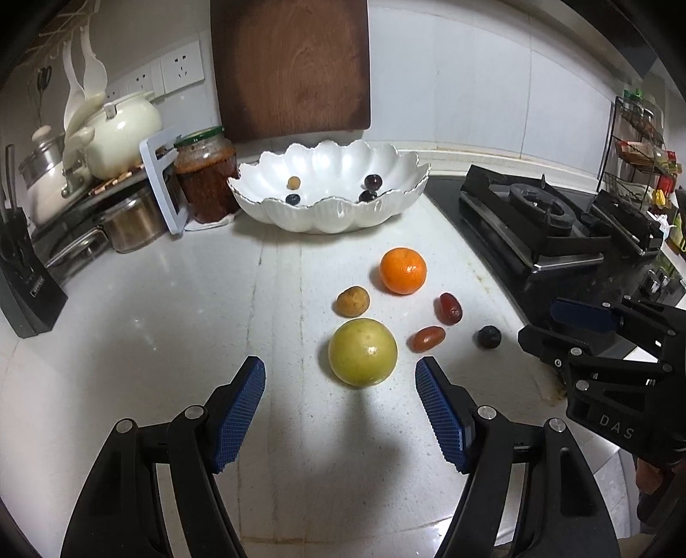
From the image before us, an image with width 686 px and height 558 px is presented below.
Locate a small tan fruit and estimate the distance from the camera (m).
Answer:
(353, 301), 0.221 m

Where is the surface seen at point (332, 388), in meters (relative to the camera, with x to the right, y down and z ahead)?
(-0.005, 0.071, 0.186)

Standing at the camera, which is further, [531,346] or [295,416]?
[295,416]

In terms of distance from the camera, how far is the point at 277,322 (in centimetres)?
23.4

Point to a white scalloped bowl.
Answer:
(335, 215)

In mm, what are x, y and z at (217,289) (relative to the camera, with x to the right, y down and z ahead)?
(-137, -3, 272)

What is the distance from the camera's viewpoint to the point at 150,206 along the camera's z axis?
0.33 metres

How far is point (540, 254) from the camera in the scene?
0.792 feet

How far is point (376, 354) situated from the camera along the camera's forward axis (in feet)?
0.53

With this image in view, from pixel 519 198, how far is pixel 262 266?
0.36m

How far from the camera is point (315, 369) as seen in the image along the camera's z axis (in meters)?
0.20

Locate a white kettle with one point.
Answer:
(122, 133)

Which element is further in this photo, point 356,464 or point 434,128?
point 434,128

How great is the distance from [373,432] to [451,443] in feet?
0.34

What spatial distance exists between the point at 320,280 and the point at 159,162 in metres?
0.30

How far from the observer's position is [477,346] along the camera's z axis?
0.658 feet

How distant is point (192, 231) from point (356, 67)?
0.40m

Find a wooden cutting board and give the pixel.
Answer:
(292,65)

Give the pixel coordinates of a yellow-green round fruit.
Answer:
(362,353)

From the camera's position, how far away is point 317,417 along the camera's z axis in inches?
6.69

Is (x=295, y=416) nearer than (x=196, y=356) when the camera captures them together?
Yes

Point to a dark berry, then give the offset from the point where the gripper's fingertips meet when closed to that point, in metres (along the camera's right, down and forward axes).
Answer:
[489, 337], offset (0.125, 0.004, 0.062)

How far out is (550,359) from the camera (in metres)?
0.12
